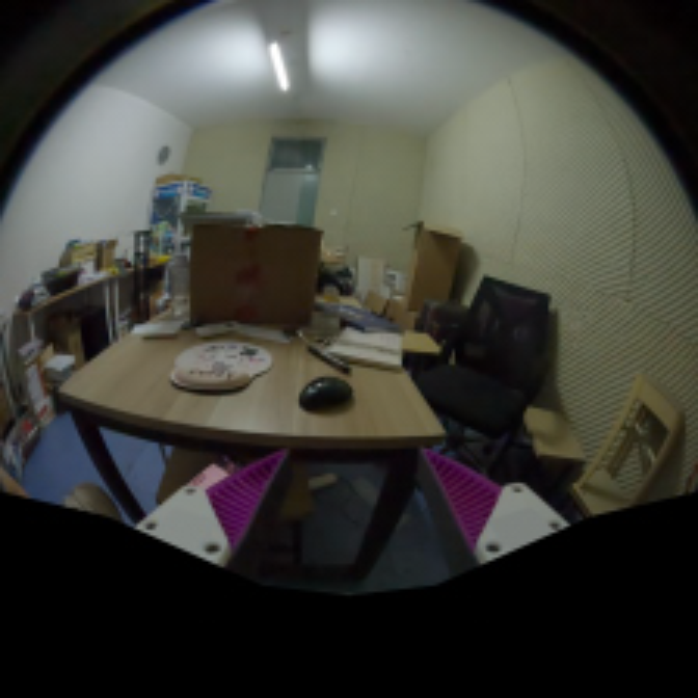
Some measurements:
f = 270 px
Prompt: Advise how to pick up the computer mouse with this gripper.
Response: Close the fingers gently on its two sides and lift it straight up without pressing the buttons.

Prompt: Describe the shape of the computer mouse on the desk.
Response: A rounded oval

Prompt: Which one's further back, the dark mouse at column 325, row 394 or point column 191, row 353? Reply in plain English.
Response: The farther one is point column 191, row 353.

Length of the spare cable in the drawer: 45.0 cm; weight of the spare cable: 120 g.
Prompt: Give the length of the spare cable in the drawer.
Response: 45.0 cm

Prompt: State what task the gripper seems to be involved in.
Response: The open gripper seems to be approaching the desk, perhaps to move the mouse or the mouse pad.

